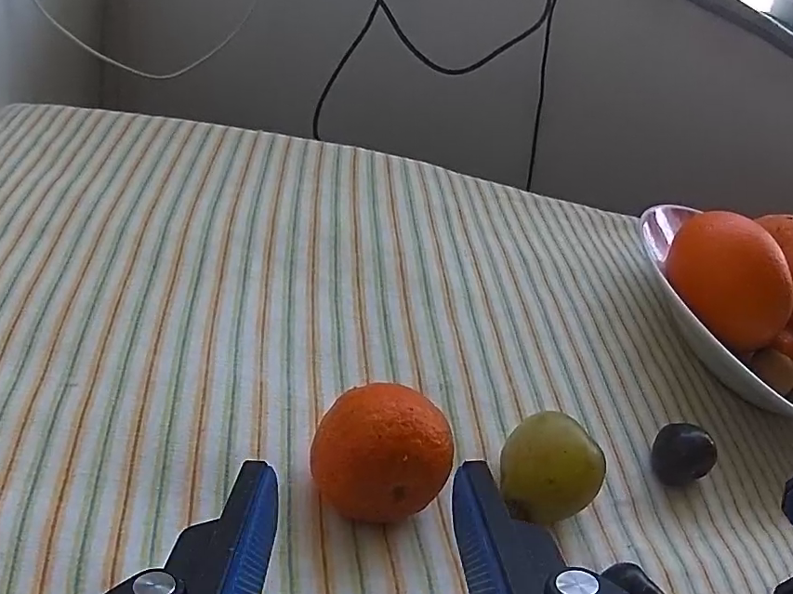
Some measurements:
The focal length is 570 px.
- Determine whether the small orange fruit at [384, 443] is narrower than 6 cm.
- yes
